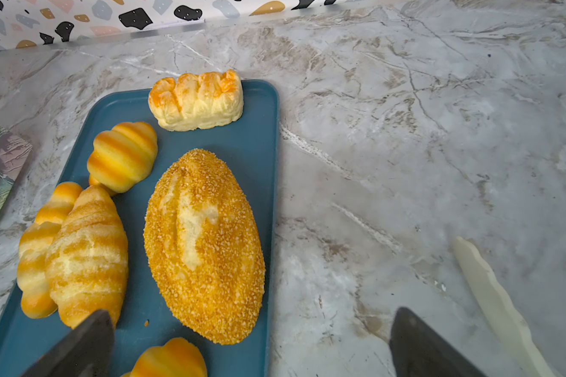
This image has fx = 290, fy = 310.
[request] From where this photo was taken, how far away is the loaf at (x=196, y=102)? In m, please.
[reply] approx. 0.325 meters
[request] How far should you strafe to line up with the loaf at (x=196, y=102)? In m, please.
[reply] left 0.065 meters
